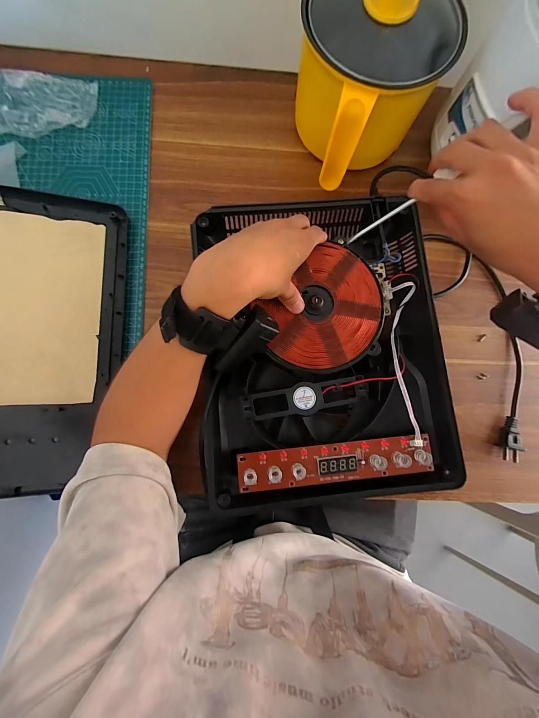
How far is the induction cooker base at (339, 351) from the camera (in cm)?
34.0
